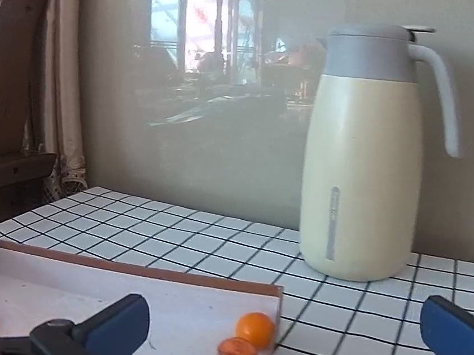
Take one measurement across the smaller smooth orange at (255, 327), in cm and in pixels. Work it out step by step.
Physical size: about 3.2 cm
Edge pixels: (240, 318), (273, 339)
Size in pixels = sqrt((273 - 240)^2 + (339 - 318)^2) = 39 px
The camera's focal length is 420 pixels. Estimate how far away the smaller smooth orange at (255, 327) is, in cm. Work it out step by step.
Distance from the camera = focal length * physical size / size in pixels = 420 * 3.2 / 39 = 34.5 cm
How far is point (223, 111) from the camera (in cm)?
63.3
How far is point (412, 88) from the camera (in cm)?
41.2
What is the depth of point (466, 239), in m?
0.534
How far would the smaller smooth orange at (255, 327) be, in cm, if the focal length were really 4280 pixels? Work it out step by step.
Distance from the camera = focal length * physical size / size in pixels = 4280 * 3.2 / 39 = 351.2 cm
